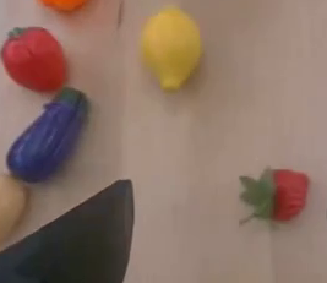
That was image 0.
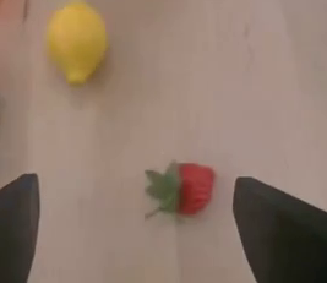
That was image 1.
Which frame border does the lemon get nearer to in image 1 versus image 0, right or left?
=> left
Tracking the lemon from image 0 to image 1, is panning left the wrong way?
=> no
